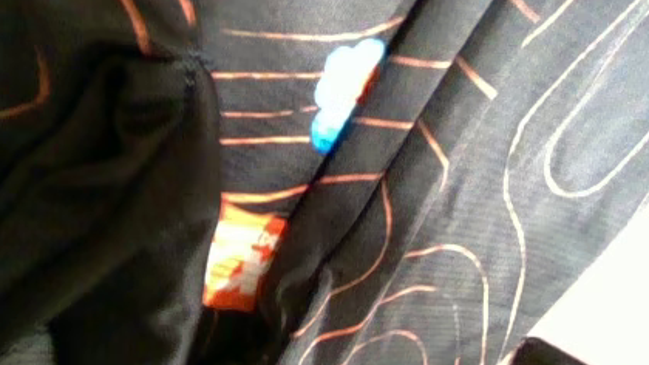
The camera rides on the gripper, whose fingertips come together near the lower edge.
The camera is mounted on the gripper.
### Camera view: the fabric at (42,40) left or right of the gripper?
left

